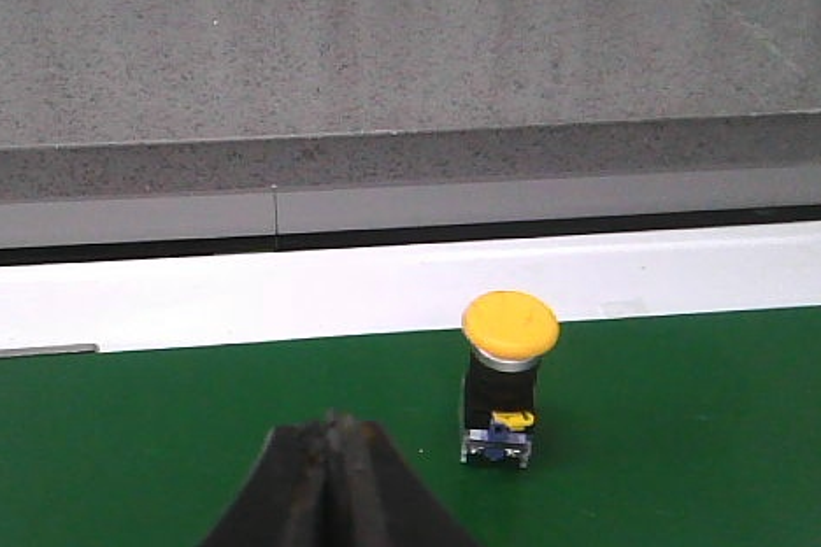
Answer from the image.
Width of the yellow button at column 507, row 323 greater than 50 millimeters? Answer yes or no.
No

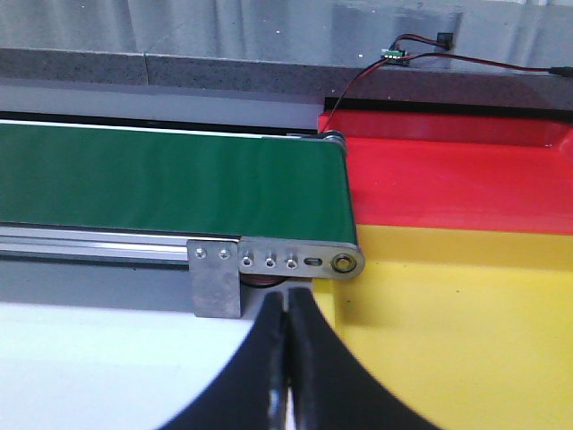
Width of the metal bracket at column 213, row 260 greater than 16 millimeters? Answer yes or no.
Yes

